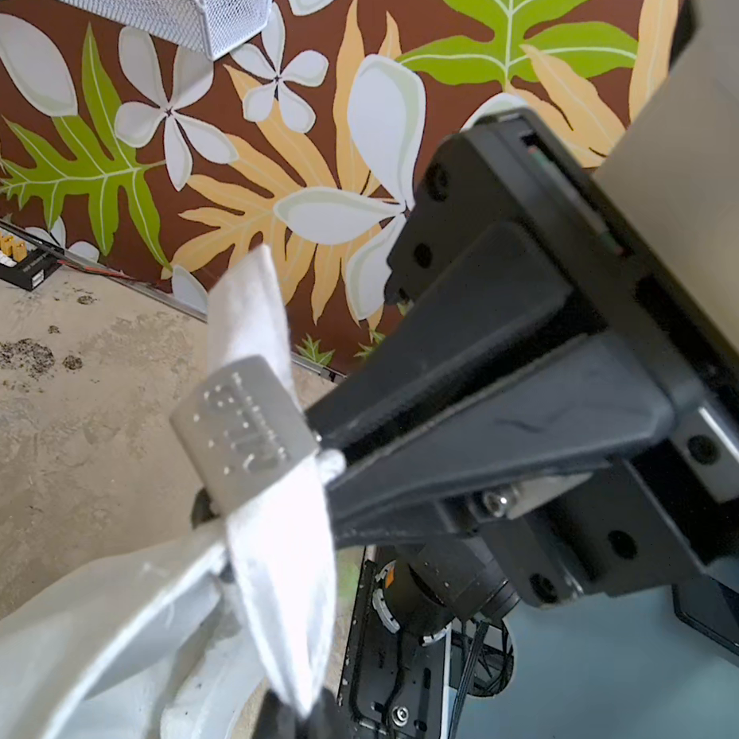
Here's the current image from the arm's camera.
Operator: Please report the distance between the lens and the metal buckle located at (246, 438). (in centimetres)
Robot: 8.8
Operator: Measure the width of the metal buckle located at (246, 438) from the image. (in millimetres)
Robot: 20
